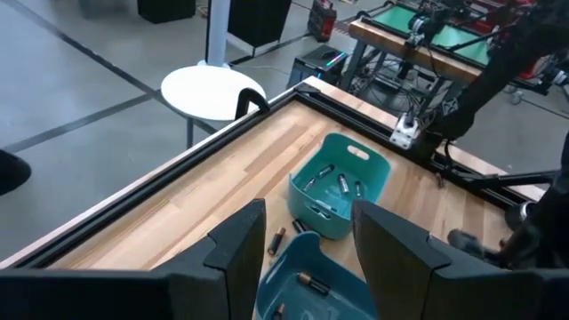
**Question:** Distance from camera to pixel (52,14) minus distance to pixel (61,103): what is it?
**Answer:** 0.88 metres

**Question:** Distance from camera to pixel (164,150) minus distance to pixel (291,140): what is it?
**Answer:** 1.10 metres

**Question:** Distance from camera to pixel (97,14) minus distance to pixel (181,214): what is it?
**Answer:** 2.54 metres

